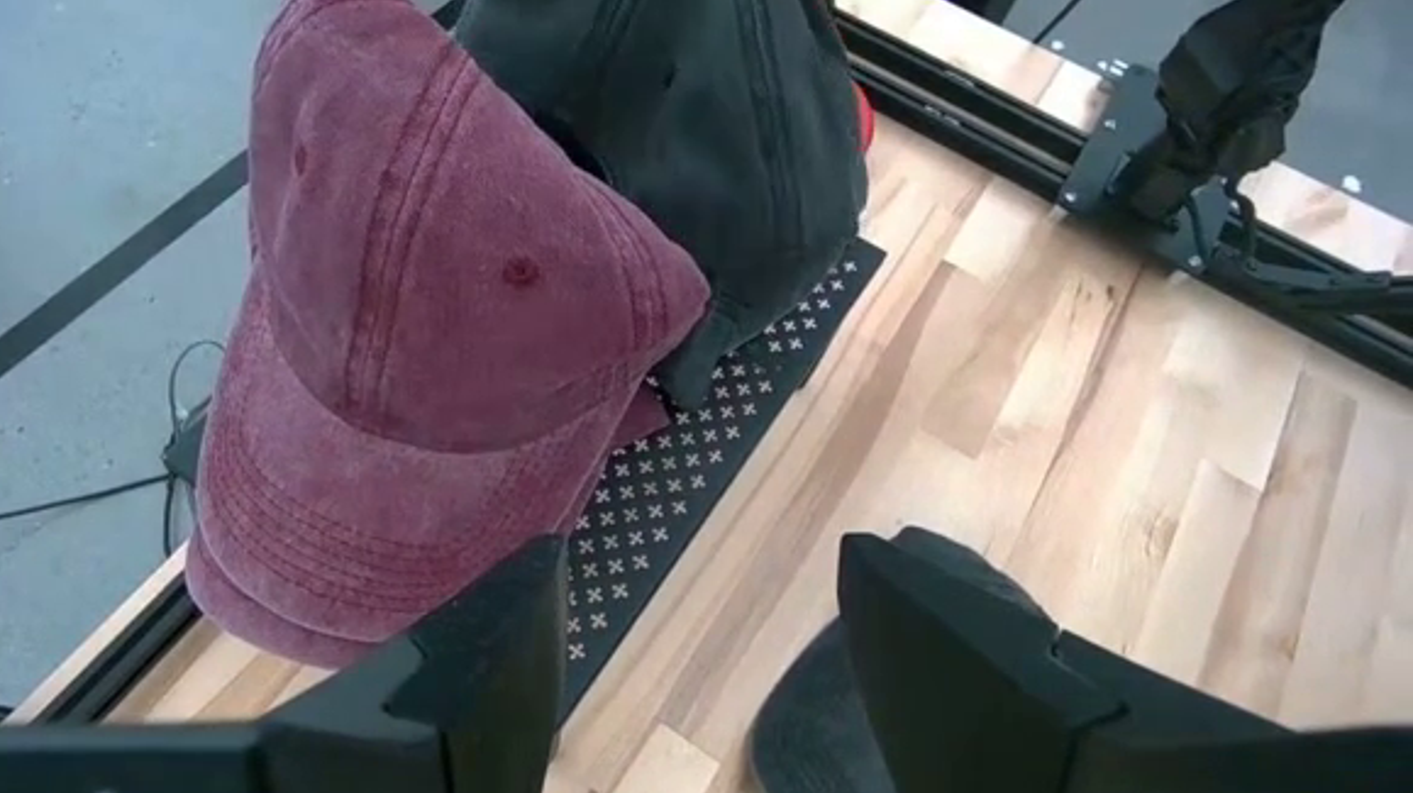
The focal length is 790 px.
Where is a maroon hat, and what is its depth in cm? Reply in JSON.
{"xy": [472, 298], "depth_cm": 20.6}
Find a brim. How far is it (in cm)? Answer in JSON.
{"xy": [357, 523], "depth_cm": 26.1}
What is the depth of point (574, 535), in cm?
35.8
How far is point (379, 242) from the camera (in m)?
0.193
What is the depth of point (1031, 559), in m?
0.524
